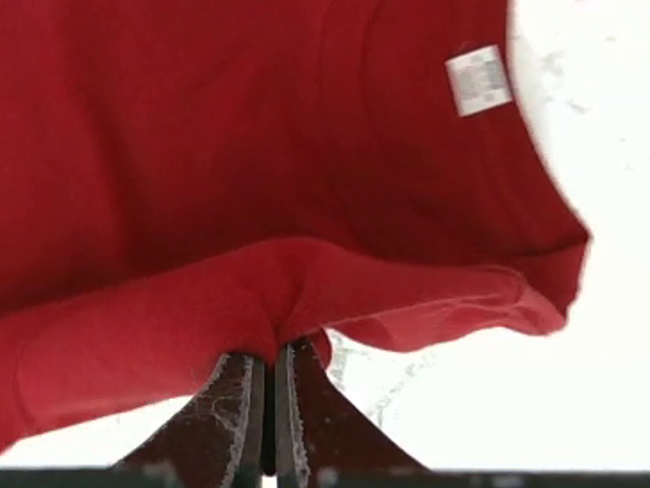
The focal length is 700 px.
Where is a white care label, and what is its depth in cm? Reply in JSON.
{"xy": [481, 88], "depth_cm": 30.7}
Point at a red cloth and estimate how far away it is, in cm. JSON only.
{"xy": [83, 106], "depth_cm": 32.8}
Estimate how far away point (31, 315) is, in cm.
33.6
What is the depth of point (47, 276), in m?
0.343
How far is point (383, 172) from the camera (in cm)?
31.8
